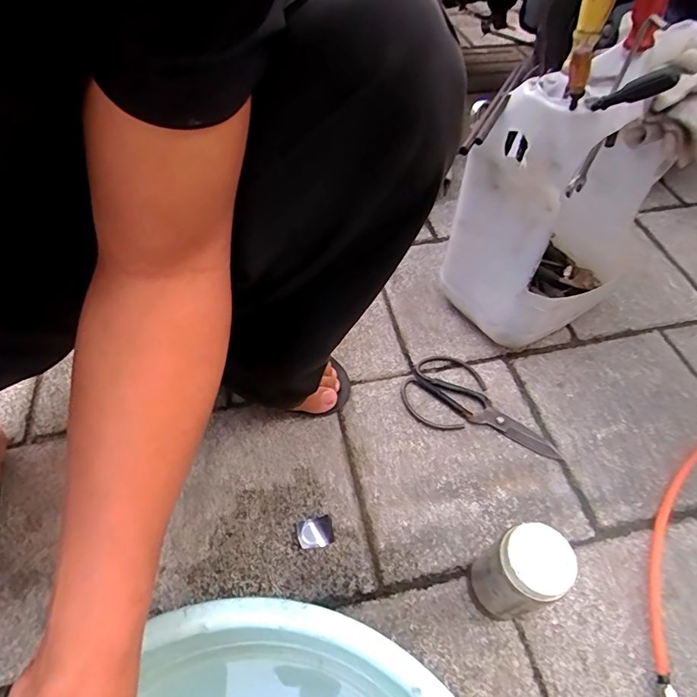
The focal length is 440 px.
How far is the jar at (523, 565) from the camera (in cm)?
39.9
